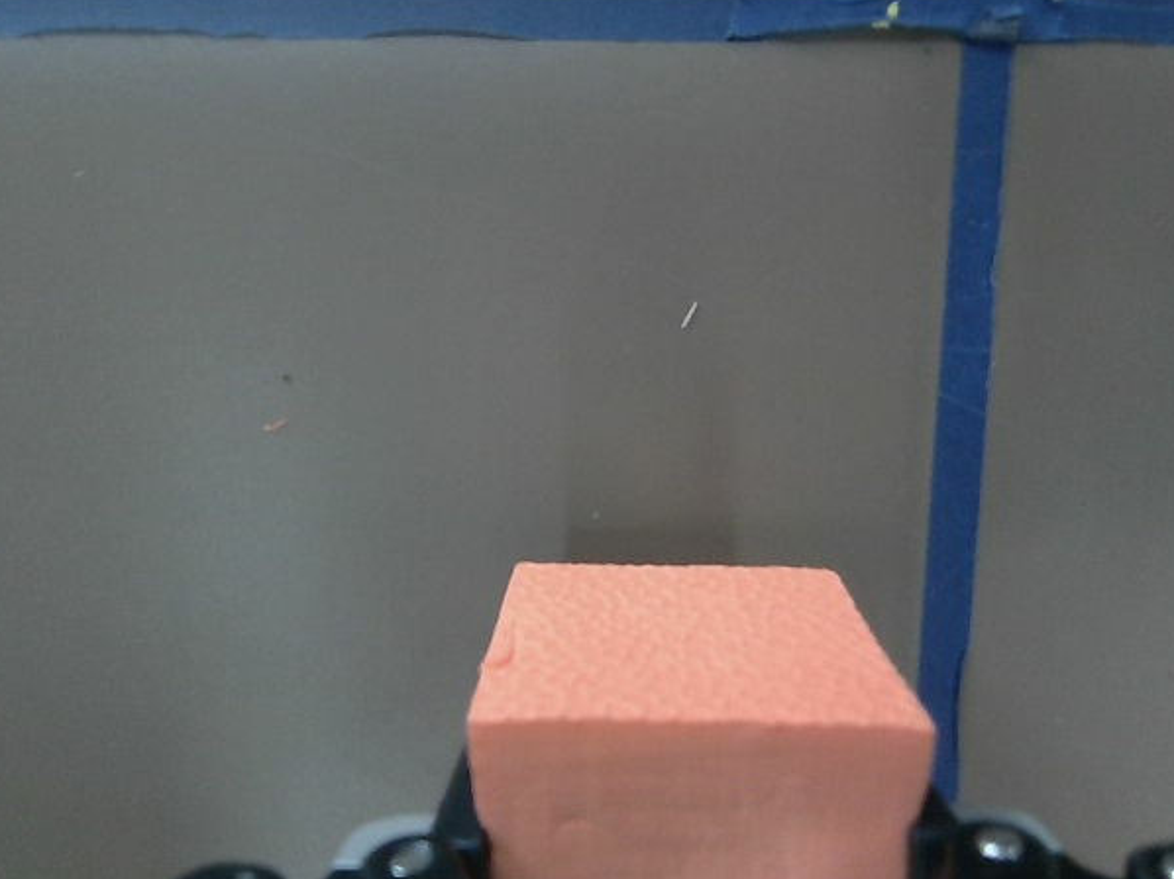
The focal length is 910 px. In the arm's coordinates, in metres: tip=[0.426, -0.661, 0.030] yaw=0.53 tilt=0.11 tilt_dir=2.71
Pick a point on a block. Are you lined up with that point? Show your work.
Block: pixel (692, 730)
Where the gripper would land: (676, 762)
Error right in the image ≈ 0.002 m
Error up in the image ≈ 0.022 m
Image right, in the arm's axes = (cos(yaw), sin(yaw)) = (cos(0.53), sin(0.53)) = (0.863, 0.506)
Image up, in the arm's axes = (-sin(yaw), cos(yaw)) = (-0.506, 0.863)
Move = error right × image right + error up × image up = 0.002 × (0.863, 0.506) + 0.022 × (-0.506, 0.863) = (-0.009, 0.020) m
Goal = tip + move = (0.426, -0.661) + (-0.009, 0.020) = (0.417, -0.641) m
Distance to move = √((-0.009)² + 0.020²) = 0.022 m
Lined up (within 0.02 m)? 0.022 ≥ 0.02, so no
